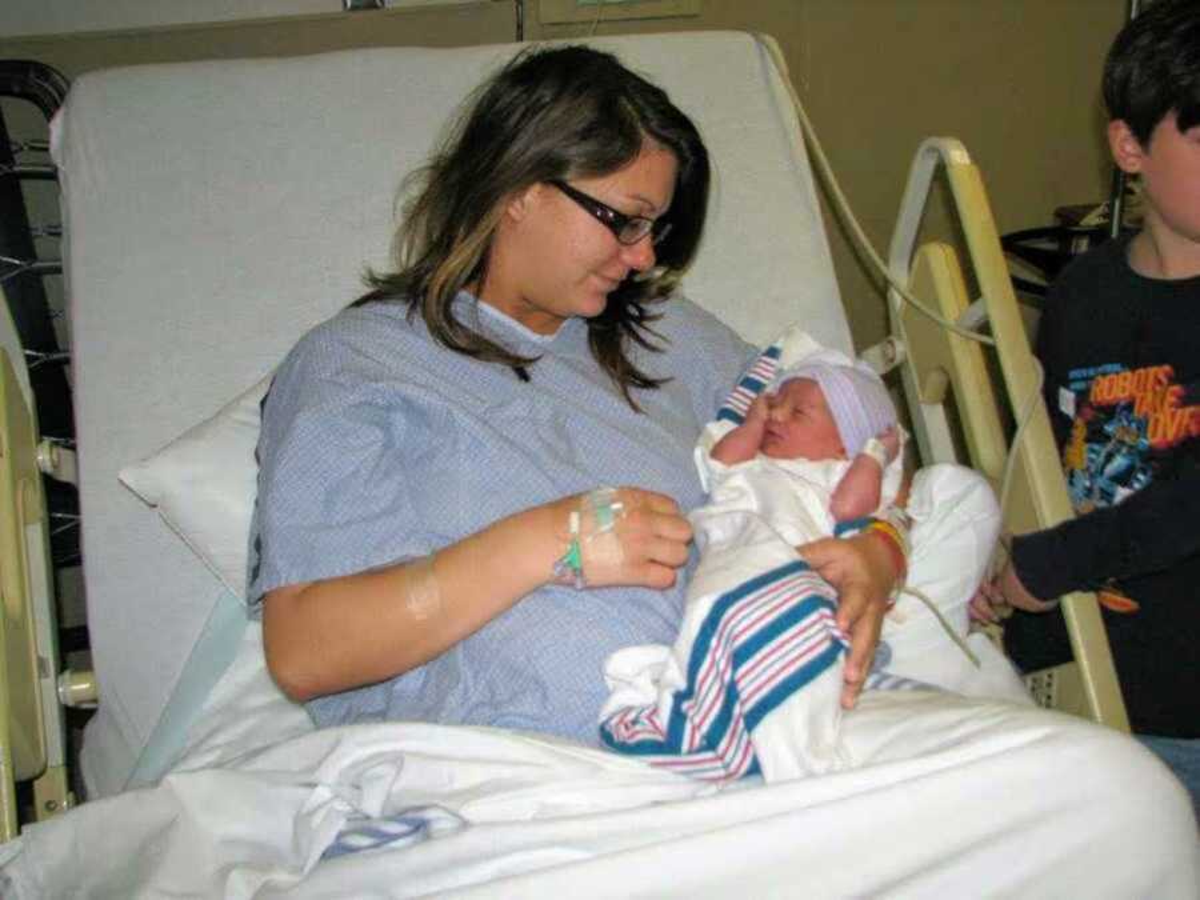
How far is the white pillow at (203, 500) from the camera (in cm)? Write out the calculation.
Edge pixels: (265, 377), (240, 598)
True span ≈ 31.5 cm
Span in the image = √((265 − 240)² + (598 − 377)²) = 222 px
Focal length ≈ 1110 px
Distance = focal length × true span ÷ span in the image = 1110 × 31.5 ÷ 222 = 157.5 cm
